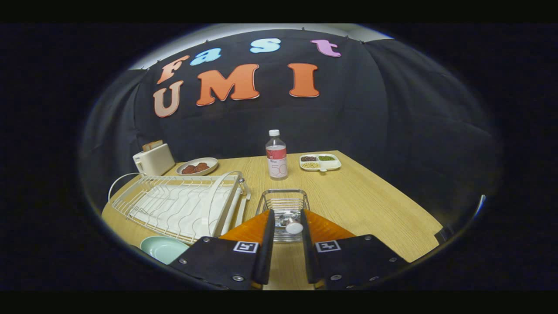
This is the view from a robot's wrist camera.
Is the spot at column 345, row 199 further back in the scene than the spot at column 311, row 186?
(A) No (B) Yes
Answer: (A)
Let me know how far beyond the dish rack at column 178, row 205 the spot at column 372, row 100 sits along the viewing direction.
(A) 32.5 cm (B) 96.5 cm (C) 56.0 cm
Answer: (A)
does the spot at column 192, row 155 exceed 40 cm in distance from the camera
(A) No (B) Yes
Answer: (B)
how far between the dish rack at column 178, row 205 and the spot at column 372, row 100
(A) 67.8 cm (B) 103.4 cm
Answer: (B)
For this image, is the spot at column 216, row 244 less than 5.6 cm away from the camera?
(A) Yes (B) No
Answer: (B)
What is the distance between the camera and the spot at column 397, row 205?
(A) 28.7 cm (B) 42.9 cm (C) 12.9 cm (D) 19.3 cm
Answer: (A)
